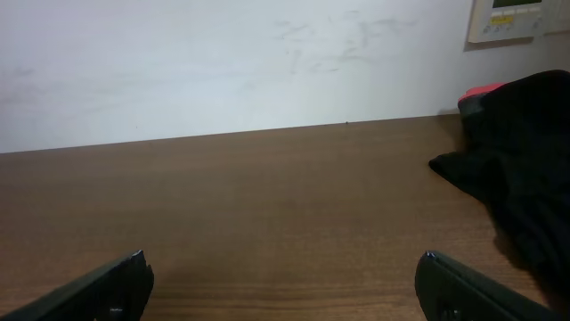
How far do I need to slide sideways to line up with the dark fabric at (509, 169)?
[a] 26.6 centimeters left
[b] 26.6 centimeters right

[b] 26.6 centimeters right

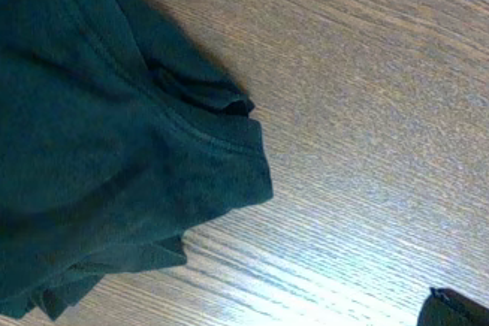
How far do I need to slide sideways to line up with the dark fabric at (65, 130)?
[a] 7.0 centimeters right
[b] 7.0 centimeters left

[b] 7.0 centimeters left

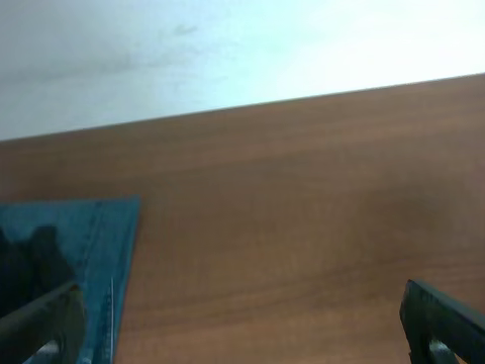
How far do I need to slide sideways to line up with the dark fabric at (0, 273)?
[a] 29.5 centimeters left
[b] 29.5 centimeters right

[a] 29.5 centimeters left

